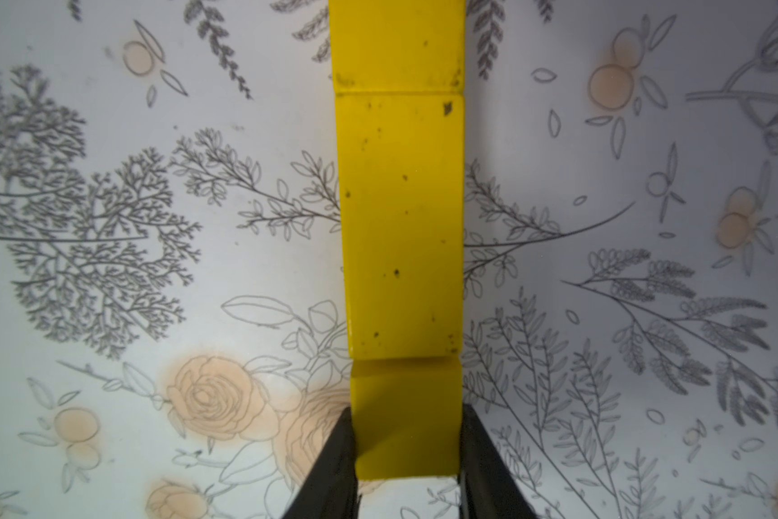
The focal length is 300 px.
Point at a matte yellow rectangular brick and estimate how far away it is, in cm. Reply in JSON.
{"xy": [406, 390], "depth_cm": 7.9}
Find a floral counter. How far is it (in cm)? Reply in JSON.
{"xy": [109, 211], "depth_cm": 8.5}
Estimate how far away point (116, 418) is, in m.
0.095
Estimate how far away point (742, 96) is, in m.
0.089
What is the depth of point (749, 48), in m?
0.087
